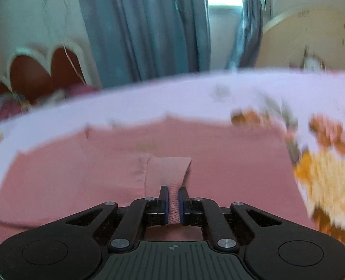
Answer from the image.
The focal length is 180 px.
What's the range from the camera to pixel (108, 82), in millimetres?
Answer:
I'd estimate 1279 millimetres.
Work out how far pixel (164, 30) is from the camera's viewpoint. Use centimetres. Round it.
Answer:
104 centimetres.
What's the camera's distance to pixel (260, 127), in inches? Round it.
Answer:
Looks like 11 inches.
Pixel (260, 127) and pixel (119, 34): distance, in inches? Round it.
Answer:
roughly 45 inches
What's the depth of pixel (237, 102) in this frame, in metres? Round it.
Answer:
Pixel (237, 102) sits about 0.34 metres away.
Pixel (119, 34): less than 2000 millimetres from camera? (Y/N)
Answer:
Y
